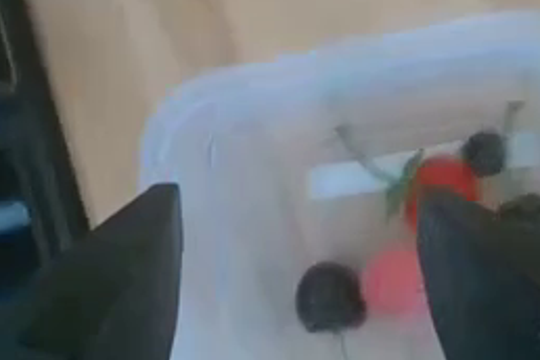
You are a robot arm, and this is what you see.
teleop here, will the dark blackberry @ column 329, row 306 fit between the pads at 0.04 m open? Yes.
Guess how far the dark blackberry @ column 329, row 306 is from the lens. 23.7 cm.
